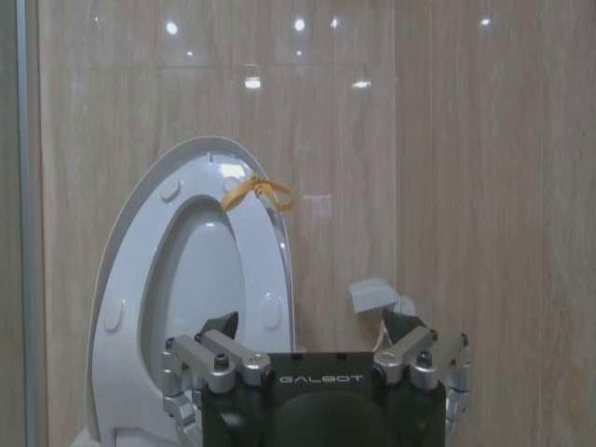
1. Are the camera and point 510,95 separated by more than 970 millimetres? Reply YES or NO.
NO
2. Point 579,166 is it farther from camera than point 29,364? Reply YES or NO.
NO
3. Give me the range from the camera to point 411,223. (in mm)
772
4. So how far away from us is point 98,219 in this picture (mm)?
884
